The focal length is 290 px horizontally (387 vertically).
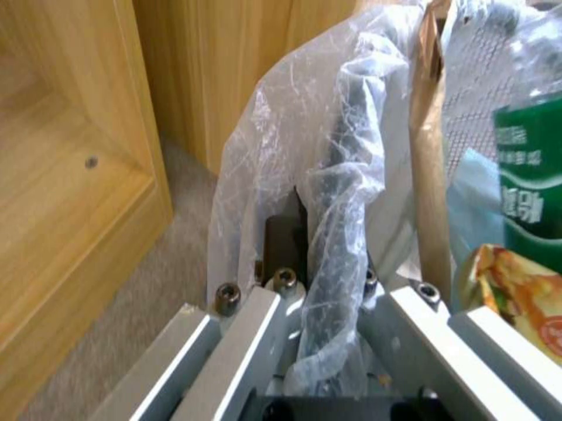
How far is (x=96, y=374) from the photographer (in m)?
0.342

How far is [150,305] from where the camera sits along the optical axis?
0.387m

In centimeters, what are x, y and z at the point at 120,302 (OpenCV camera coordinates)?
(-21.7, 9.1, 38.5)

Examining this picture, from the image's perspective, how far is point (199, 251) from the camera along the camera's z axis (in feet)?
1.415

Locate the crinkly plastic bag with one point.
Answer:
(293, 151)

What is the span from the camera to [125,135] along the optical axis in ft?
1.193

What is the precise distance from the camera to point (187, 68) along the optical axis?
0.391m

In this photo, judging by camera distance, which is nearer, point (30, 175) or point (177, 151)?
point (30, 175)

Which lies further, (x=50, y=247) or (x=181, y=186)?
(x=181, y=186)

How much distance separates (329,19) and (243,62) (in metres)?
0.117

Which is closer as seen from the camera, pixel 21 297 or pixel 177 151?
pixel 21 297

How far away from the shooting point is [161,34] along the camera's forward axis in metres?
0.387

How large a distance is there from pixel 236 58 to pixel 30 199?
0.276 meters

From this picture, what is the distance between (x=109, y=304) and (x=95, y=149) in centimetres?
15.8

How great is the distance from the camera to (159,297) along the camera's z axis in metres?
0.393

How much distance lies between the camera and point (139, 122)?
1.079 feet

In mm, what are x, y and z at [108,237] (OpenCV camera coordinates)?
(-205, 22, 336)

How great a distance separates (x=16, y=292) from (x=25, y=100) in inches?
9.41
